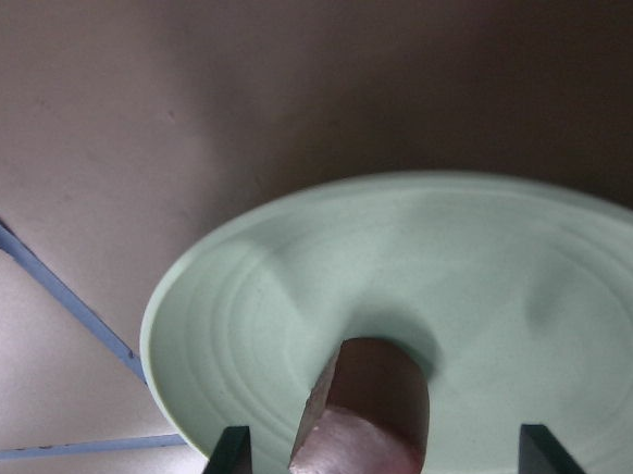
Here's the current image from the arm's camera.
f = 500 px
[request] How far should the fingers shift up or down, in the wrist frame, to be in line with the plate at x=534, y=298 in m?
[reply] 0.047 meters up.
[request] Is the target, the plate, left or right of where the fingers are?
[reply] Right.
